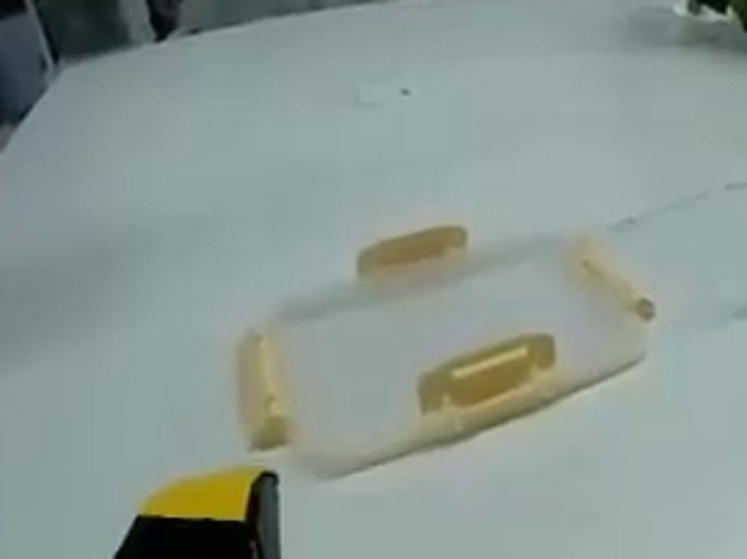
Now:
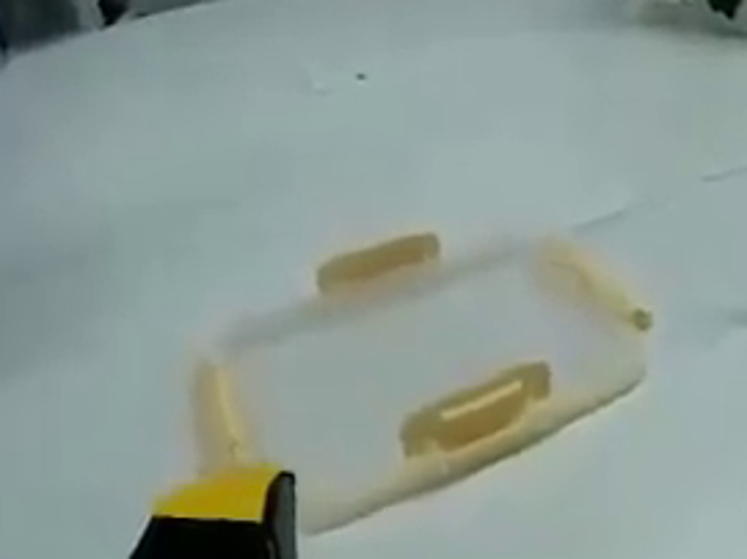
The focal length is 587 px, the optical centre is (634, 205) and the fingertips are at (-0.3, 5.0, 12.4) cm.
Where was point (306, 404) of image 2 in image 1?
[341, 369]
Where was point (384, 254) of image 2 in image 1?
[417, 243]
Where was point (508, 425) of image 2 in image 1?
[516, 388]
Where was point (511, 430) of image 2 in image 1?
[519, 394]
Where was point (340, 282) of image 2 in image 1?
[376, 267]
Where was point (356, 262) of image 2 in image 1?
[392, 249]
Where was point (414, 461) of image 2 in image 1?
[430, 416]
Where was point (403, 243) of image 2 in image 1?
[434, 233]
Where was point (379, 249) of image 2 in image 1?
[412, 236]
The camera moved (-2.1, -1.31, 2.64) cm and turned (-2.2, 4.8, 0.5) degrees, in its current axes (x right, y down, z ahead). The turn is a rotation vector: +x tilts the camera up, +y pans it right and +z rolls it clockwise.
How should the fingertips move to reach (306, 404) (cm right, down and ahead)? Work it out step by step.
Same point in image 1: (341, 369)
Lens distortion: too large to triangulate
Depth ≈ 20.2 cm
Right of the camera ≈ -13.4 cm
Down from the camera ≈ 8.1 cm
Offset = (right, down, depth) - fingertips = (-13.4, 8.1, 20.2) - (-0.3, 5.0, 12.4) = (-13.1, 3.1, 7.8) cm
Between the fingers? no
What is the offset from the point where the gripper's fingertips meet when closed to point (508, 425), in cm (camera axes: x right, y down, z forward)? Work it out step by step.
Same point in image 1: (516, 388)
Lens distortion: too large to triangulate
Depth ≈ 20.1 cm
Right of the camera ≈ -4.6 cm
Down from the camera ≈ 8.1 cm
Offset = (right, down, depth) - fingertips = (-4.6, 8.1, 20.1) - (-0.3, 5.0, 12.4) = (-4.3, 3.1, 7.7) cm
Between the fingers? no
